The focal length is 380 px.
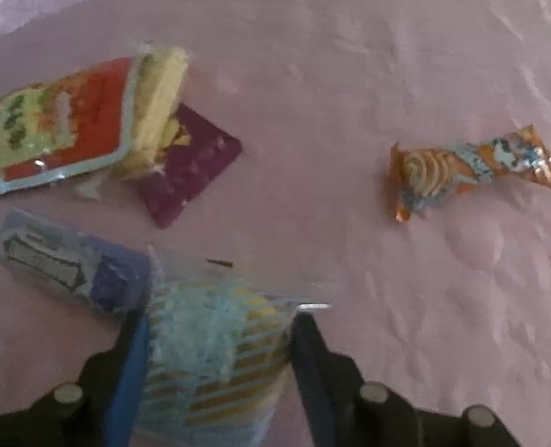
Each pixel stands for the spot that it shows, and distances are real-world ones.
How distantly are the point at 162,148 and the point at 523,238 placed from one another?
0.610 ft

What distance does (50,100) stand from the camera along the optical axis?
16.0cm

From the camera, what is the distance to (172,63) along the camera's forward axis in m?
0.18

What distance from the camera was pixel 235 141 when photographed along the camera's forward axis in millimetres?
176

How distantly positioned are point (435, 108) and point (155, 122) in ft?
0.50

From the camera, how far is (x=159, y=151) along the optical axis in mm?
164

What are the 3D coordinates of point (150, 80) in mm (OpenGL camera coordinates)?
(-60, 71, -168)

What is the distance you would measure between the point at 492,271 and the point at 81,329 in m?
0.19

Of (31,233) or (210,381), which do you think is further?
(31,233)

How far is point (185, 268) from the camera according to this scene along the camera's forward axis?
0.13 metres

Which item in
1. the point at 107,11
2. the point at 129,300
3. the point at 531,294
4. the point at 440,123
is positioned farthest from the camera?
the point at 107,11

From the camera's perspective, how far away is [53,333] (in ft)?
0.45

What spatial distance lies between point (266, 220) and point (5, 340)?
5.26 inches

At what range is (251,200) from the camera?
167mm

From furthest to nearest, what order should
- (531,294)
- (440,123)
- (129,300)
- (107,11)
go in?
(107,11)
(440,123)
(531,294)
(129,300)

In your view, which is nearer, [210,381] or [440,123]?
[210,381]

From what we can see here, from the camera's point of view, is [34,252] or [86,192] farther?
[86,192]

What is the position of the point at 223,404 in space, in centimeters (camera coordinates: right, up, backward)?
(-1.5, -5.7, -10.7)

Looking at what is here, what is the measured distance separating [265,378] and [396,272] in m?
0.08

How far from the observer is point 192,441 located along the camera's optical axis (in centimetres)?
11.0

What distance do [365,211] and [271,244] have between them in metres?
0.05

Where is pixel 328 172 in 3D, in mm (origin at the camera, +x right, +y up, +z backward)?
(25, 24, -174)

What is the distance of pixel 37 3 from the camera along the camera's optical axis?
9.46 inches
